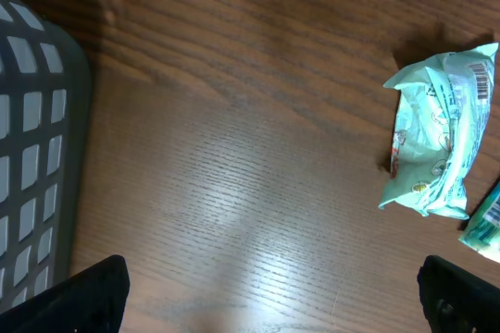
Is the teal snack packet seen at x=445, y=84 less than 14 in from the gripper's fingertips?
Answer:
Yes.
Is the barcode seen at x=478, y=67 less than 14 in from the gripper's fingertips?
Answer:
Yes.
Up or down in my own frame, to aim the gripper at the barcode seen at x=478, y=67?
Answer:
Up.
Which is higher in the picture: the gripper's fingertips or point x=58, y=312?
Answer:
The gripper's fingertips.
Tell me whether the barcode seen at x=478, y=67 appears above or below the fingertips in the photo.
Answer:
Above.
